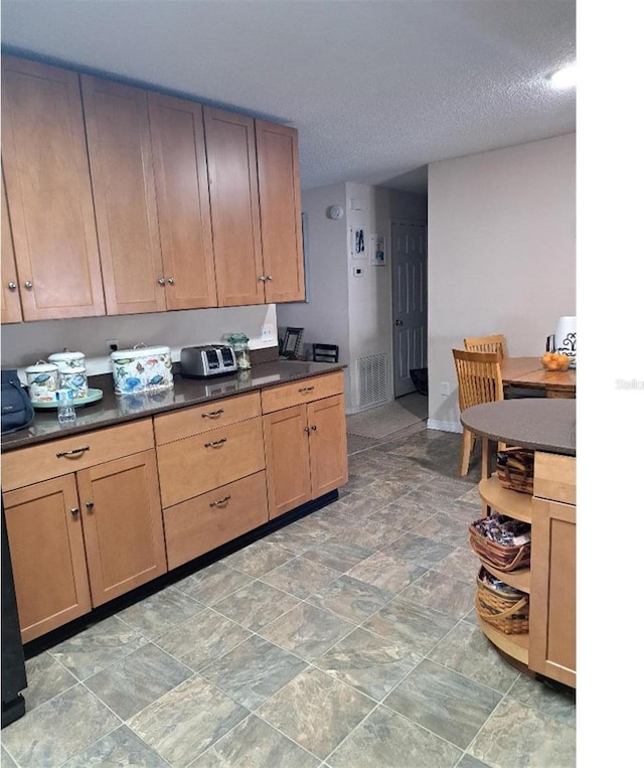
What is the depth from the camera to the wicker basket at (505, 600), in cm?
178.2
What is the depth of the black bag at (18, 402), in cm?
198.3
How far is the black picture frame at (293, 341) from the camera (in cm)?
574.6
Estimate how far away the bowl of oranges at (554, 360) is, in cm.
338.9
